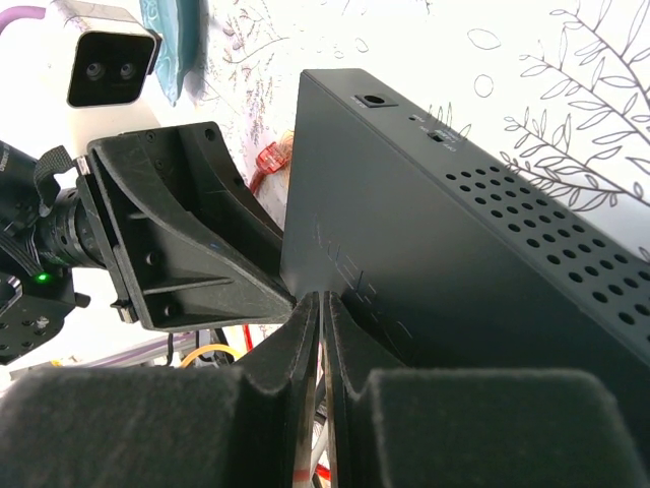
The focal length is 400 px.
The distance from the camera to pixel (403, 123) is 11 centimetres.
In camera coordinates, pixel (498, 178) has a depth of 9 centimetres.
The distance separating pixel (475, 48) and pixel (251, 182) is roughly 19 centimetres.
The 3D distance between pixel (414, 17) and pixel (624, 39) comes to 6 centimetres.
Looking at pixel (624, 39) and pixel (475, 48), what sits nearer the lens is pixel (624, 39).
